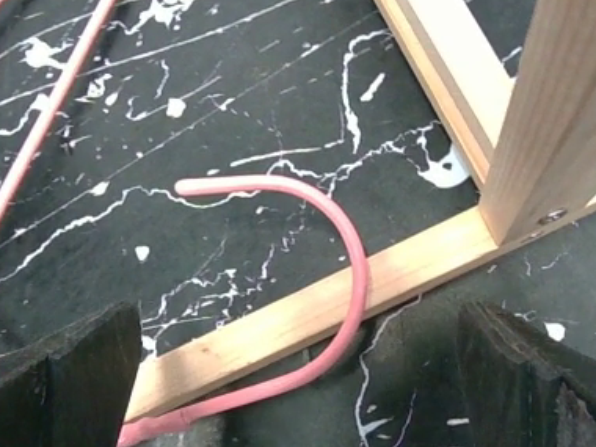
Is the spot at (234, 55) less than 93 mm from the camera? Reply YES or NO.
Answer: NO
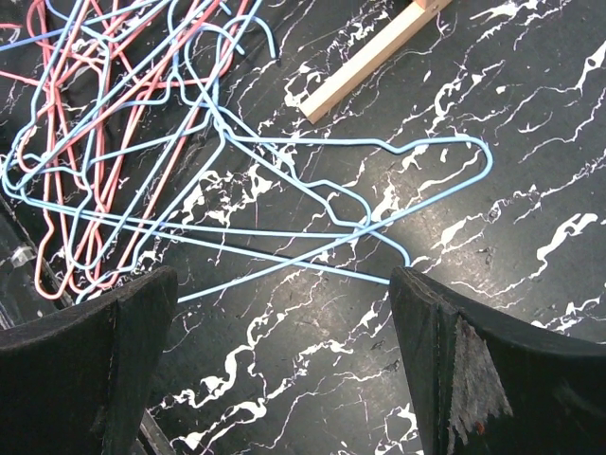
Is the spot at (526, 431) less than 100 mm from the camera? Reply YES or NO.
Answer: YES
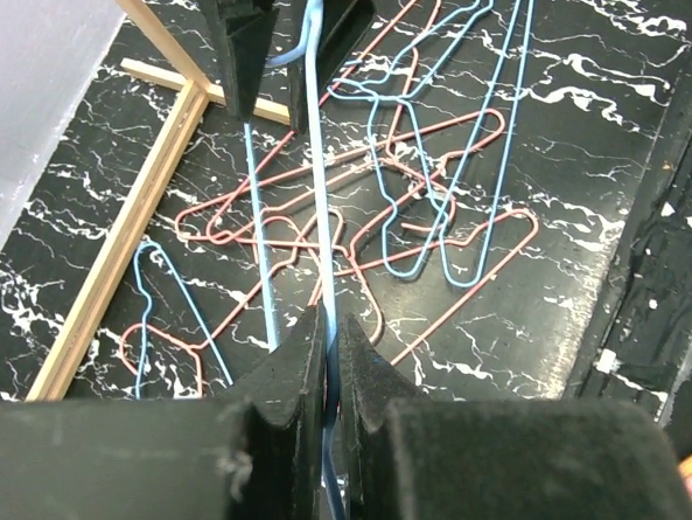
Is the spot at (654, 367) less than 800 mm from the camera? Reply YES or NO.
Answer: YES
